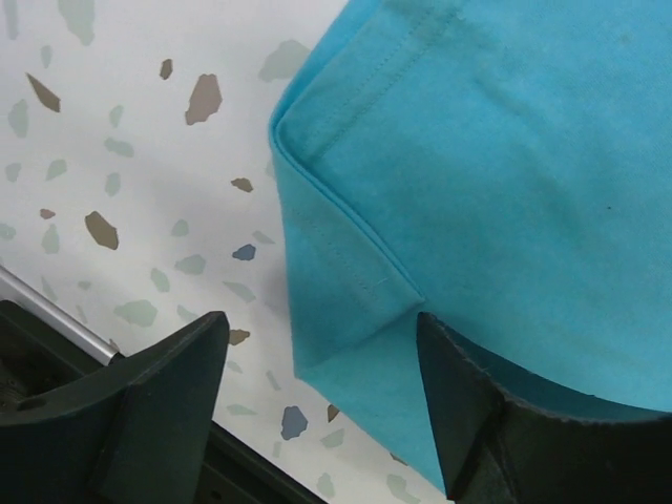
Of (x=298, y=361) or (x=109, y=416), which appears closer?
(x=109, y=416)

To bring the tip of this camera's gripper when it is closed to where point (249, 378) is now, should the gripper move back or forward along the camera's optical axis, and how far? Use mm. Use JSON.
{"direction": "forward", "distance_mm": 38}

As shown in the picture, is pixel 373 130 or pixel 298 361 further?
pixel 298 361

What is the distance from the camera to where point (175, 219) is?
169 millimetres

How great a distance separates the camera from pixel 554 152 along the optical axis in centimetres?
12.4

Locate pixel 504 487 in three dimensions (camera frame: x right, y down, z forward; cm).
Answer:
(2.9, 4.2, 7.4)

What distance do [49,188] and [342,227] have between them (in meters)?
0.14

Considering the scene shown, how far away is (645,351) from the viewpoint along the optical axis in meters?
0.14

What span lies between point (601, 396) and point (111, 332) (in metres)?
0.21

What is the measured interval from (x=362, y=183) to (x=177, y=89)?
77mm

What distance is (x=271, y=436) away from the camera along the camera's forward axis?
7.66 inches

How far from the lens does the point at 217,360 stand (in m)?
0.14

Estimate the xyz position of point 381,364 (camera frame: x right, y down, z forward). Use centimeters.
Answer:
(1.6, 4.4, 16.4)

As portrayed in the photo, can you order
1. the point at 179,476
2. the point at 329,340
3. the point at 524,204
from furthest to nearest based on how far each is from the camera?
the point at 329,340, the point at 524,204, the point at 179,476

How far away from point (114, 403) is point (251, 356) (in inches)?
4.24

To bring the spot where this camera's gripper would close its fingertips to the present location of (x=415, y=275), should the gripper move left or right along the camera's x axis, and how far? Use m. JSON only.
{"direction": "right", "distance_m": 0.035}

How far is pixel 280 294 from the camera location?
0.547 ft

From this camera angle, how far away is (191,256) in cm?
17.3

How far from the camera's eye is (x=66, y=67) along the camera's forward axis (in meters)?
0.16

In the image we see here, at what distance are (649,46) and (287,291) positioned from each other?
13.9 cm

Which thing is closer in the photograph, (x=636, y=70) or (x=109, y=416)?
(x=109, y=416)

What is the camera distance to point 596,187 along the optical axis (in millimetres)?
124

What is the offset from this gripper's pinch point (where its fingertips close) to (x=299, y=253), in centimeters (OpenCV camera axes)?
(-0.8, -2.5, 0.9)

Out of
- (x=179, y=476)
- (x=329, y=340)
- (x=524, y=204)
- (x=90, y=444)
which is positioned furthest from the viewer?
(x=329, y=340)

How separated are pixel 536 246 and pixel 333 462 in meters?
0.13

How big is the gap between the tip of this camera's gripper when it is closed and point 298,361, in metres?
0.04

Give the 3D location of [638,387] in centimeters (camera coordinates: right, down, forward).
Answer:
(10.3, 4.6, 14.1)
